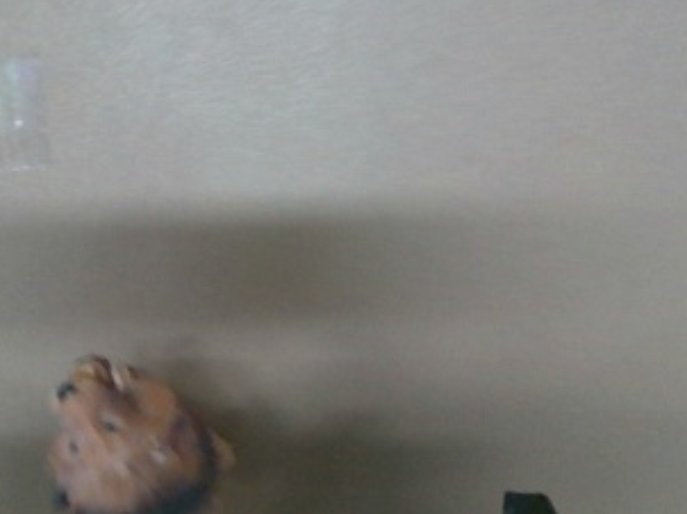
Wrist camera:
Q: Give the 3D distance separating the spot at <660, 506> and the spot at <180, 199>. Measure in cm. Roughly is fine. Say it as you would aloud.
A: Sixteen centimetres
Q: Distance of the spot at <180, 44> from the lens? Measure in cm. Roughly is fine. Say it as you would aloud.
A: Twenty-three centimetres
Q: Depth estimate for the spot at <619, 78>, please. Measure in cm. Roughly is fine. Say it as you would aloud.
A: Twenty-four centimetres
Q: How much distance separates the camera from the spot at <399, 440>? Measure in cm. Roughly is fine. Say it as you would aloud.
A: Twenty-five centimetres
